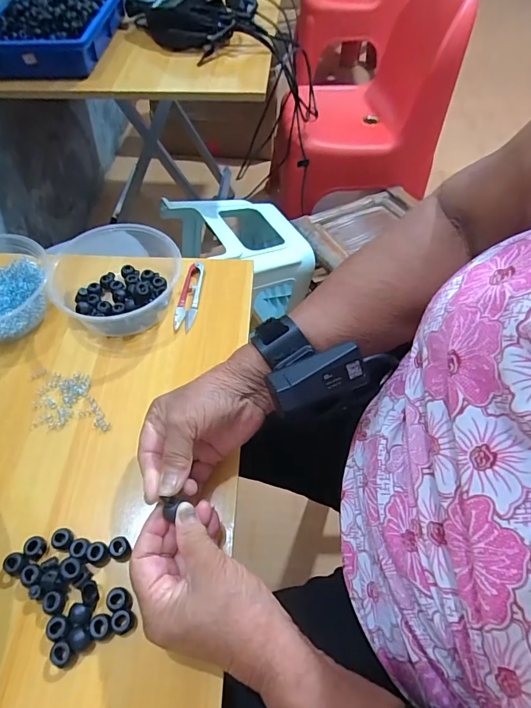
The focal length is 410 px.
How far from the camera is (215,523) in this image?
32.1cm

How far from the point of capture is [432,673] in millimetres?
252

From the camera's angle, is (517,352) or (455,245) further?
(455,245)

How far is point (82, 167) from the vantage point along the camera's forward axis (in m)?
1.288

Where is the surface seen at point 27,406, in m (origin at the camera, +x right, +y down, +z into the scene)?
(-0.245, 0.055, 0.393)

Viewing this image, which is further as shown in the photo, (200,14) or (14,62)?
(200,14)

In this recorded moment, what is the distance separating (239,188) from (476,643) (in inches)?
55.67

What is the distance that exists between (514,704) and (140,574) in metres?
0.211

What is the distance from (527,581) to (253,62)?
1.031 metres

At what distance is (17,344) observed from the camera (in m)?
0.432

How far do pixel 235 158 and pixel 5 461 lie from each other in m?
1.459

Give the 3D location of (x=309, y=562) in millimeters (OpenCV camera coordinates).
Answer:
(82, 413, 796)

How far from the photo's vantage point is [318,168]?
1.055 meters

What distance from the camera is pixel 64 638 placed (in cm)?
27.6

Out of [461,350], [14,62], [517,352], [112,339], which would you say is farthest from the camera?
[14,62]

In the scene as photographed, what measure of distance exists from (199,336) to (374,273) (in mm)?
213

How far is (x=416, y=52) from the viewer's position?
1133 mm

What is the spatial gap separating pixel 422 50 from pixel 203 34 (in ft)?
1.902

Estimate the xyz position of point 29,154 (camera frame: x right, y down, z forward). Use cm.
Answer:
(-62.2, -51.7, 104.8)

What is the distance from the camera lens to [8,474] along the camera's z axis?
0.356 meters

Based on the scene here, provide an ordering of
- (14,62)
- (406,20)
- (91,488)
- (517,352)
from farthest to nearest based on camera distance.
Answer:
(406,20), (14,62), (91,488), (517,352)

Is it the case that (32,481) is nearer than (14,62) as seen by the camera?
Yes

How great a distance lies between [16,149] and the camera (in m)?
0.980
